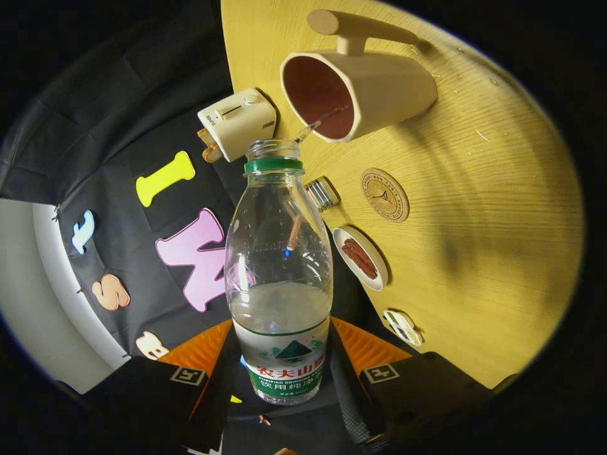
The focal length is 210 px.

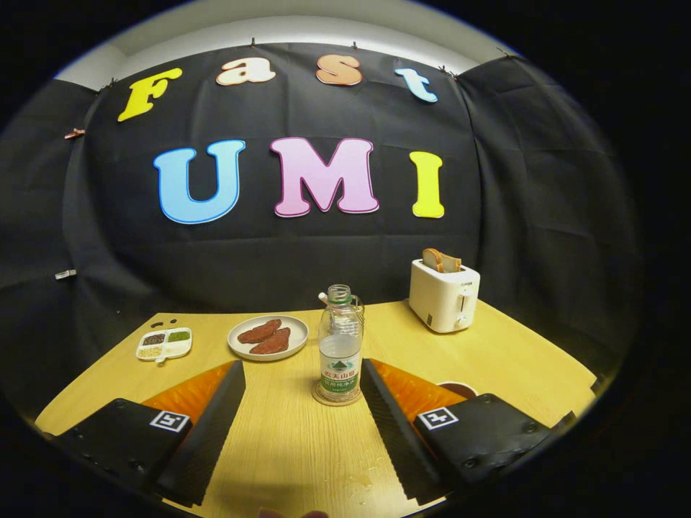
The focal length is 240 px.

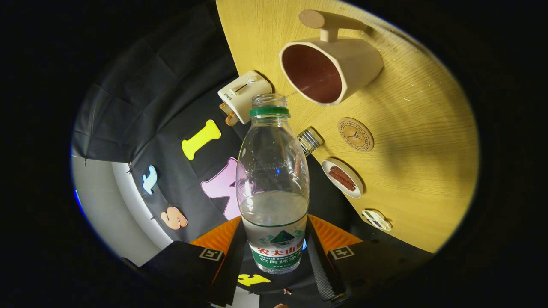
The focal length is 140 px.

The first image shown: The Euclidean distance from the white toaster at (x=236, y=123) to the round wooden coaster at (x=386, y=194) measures 34.2 centimeters.
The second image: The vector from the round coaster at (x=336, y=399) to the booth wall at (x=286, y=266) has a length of 49.6 centimeters.
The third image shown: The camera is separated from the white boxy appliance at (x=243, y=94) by 39.8 centimeters.
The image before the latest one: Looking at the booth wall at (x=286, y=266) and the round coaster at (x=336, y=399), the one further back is the booth wall.
